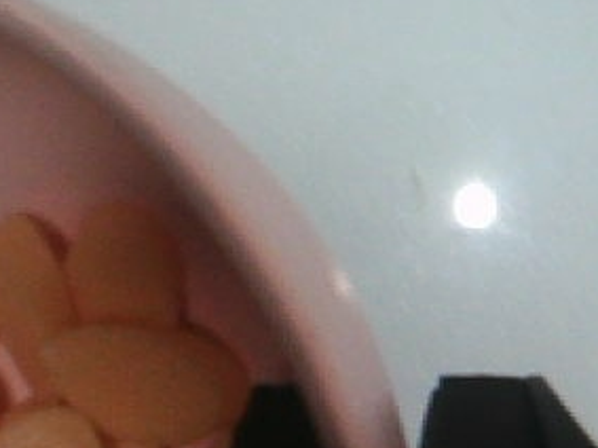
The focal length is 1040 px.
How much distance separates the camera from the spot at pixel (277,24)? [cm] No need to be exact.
Maybe 42 cm.

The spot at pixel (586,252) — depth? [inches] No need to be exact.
About 14 in.

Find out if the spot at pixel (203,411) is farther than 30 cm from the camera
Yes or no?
No

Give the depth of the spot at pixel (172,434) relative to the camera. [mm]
144 mm or so.

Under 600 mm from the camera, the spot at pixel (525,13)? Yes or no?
Yes

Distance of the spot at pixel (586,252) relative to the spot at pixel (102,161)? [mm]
roughly 244 mm

